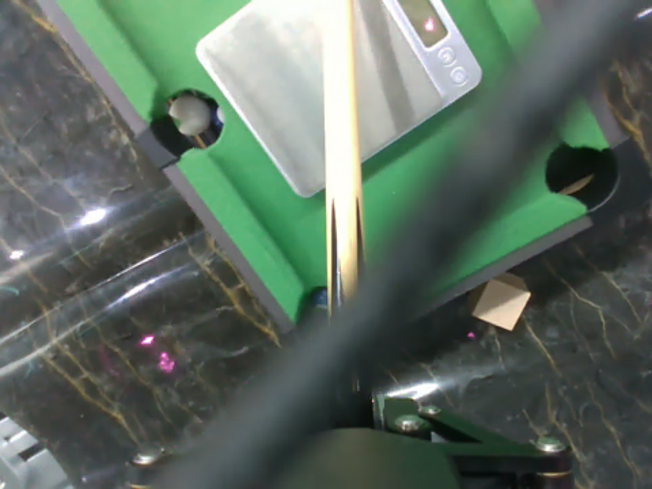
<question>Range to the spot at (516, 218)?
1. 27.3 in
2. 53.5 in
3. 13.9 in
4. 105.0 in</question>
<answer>3</answer>
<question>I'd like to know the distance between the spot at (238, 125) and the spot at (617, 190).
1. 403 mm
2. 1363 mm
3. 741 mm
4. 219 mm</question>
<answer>4</answer>
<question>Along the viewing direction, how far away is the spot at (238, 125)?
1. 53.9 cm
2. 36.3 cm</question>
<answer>2</answer>
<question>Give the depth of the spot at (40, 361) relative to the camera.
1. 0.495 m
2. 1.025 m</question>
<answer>1</answer>
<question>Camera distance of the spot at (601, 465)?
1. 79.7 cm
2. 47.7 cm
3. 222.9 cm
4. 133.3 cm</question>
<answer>2</answer>
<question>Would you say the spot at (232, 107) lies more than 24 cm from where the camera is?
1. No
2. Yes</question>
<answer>2</answer>
